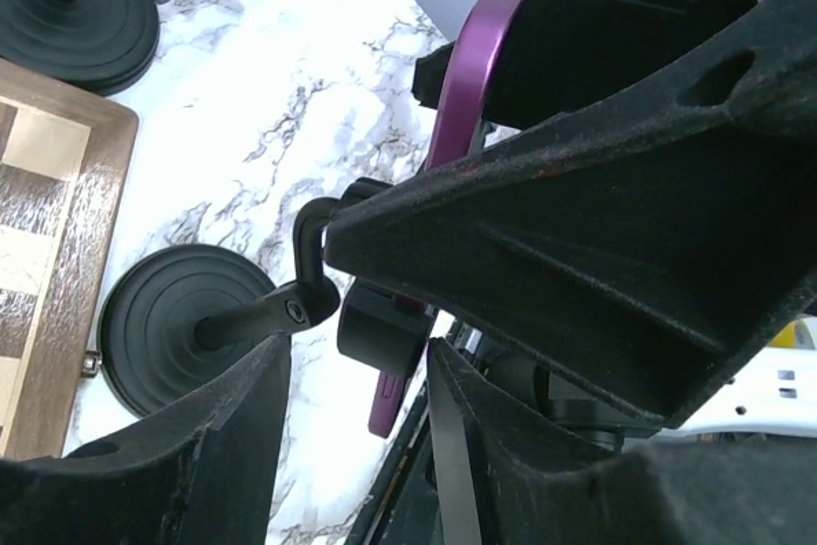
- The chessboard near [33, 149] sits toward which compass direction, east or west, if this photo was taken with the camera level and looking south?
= east
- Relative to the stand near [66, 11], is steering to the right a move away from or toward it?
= away from
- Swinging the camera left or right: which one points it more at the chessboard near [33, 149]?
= left
